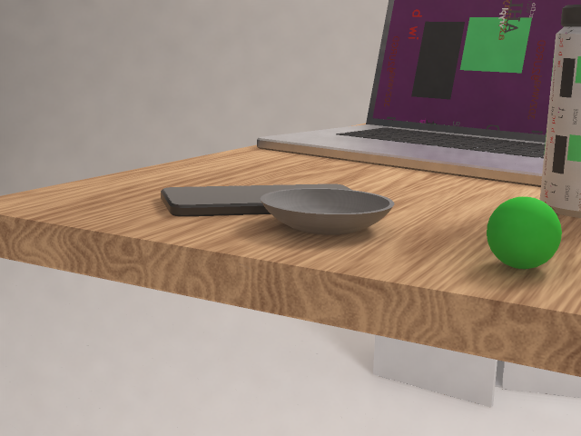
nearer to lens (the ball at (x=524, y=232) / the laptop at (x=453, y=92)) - The ball
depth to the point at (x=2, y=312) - 94 inches
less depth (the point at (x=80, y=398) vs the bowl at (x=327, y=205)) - The bowl at (x=327, y=205)
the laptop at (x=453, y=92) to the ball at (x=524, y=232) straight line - 24 inches
